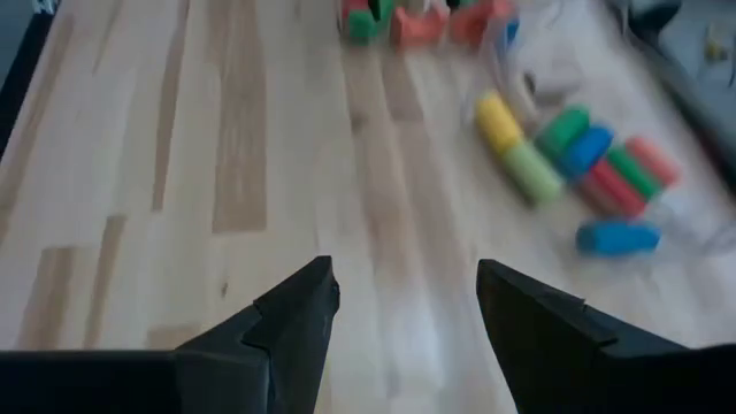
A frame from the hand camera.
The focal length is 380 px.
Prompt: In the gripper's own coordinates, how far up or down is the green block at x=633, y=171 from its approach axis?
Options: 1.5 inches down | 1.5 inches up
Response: 1.5 inches down

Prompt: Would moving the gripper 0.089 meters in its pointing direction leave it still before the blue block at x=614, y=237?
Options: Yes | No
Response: Yes

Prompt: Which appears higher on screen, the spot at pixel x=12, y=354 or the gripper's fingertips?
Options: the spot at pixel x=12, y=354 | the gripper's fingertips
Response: the gripper's fingertips

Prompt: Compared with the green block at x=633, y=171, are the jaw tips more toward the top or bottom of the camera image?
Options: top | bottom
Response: bottom

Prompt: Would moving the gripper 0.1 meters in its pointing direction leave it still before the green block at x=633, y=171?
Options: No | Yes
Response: Yes

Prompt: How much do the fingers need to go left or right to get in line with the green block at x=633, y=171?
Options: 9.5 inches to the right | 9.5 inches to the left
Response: 9.5 inches to the right

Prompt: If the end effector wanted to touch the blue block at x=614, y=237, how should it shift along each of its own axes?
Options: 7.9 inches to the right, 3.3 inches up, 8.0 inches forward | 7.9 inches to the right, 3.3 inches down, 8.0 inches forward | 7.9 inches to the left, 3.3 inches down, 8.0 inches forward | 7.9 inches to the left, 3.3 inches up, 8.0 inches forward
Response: 7.9 inches to the right, 3.3 inches down, 8.0 inches forward

